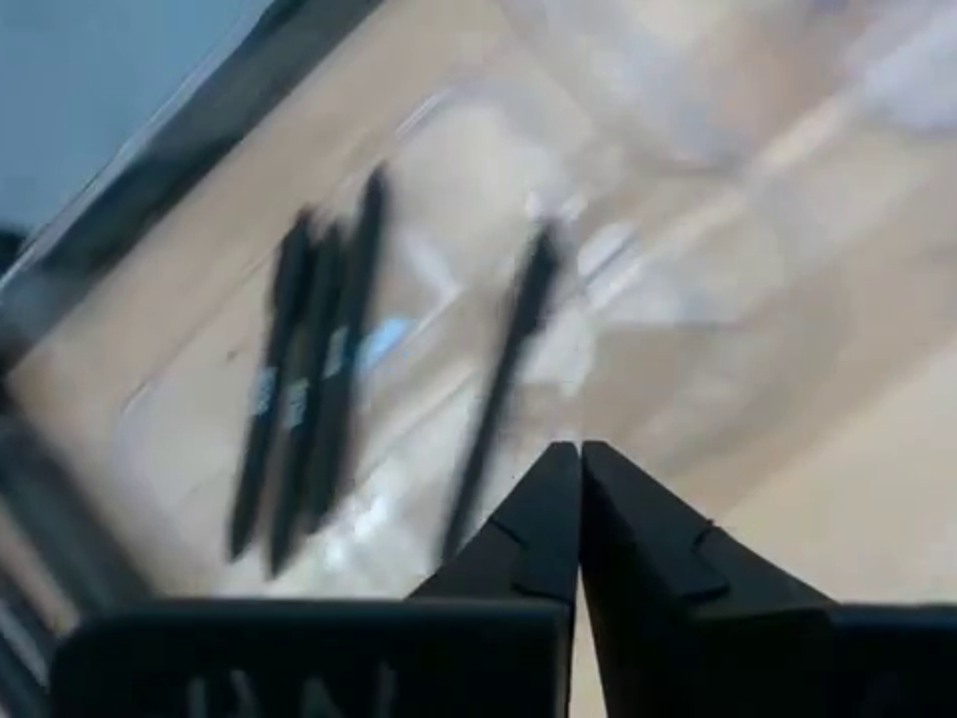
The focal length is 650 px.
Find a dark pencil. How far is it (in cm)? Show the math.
Pixel: (325, 288)
Opposite edges: (273, 573), (332, 227)
Size in the image = √((332 - 273)² + (573 - 227)²) = 351 px
True size ≈ 14.5 cm
Distance = focal length · true size / size in the image = 650 · 14.5 / 351 = 26.9 cm
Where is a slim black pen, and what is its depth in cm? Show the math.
Pixel: (296, 262)
Opposite edges: (242, 551), (304, 213)
Size in the image = √((304 - 242)² + (551 - 213)²) = 344 px
True size ≈ 14.1 cm
Distance = focal length · true size / size in the image = 650 · 14.1 / 344 = 26.6 cm
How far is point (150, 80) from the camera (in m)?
0.26
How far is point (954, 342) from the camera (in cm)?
22.2
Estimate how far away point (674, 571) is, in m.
0.06
